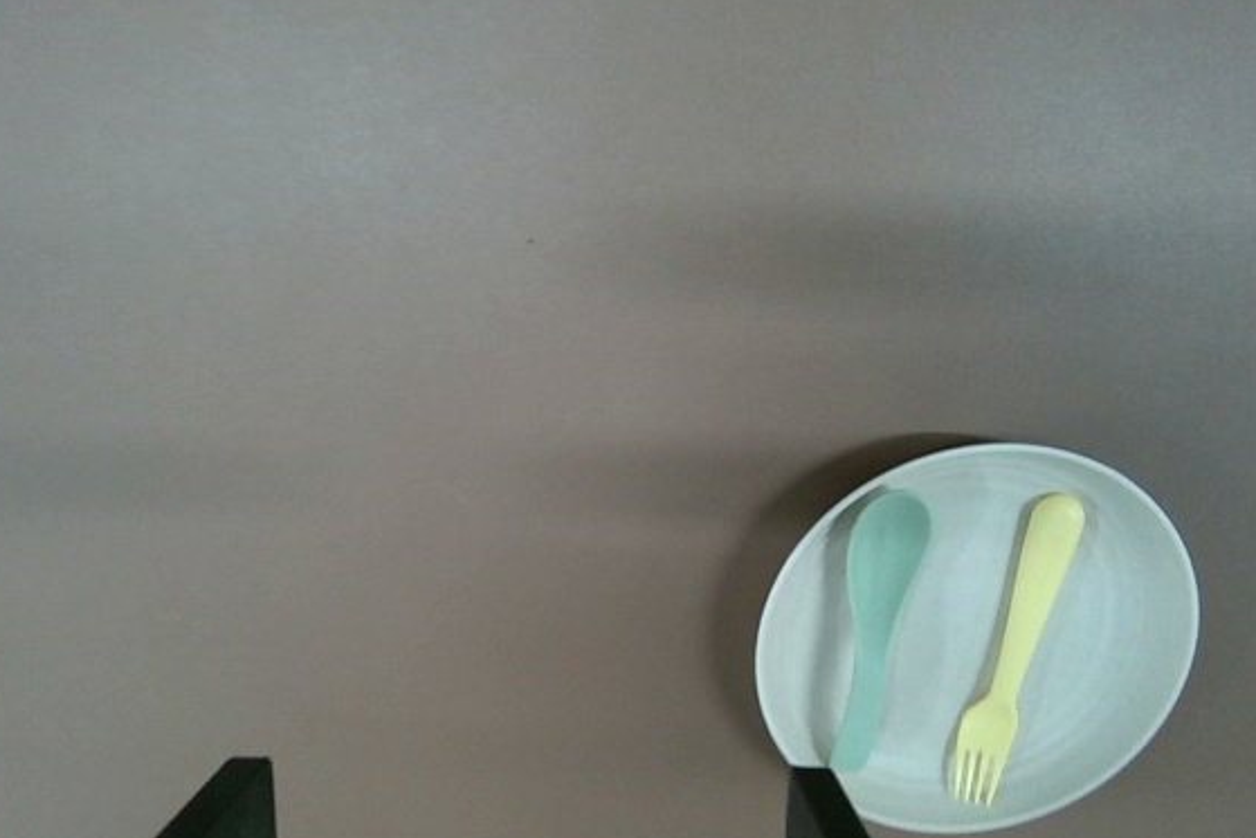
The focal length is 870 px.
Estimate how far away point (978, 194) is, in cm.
35.8
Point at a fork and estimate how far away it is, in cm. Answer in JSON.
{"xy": [1057, 520], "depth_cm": 39.3}
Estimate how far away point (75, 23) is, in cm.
34.5
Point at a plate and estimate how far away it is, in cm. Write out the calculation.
Location: (1111, 666)
Edges: (762, 710), (1191, 567)
Apparent span = sqrt((1191 - 762)^2 + (710 - 567)^2) = 452 px
True span: about 20.3 cm
Depth = focal length * true span / apparent span = 870 * 20.3 / 452 = 39.1 cm
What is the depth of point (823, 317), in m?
0.375
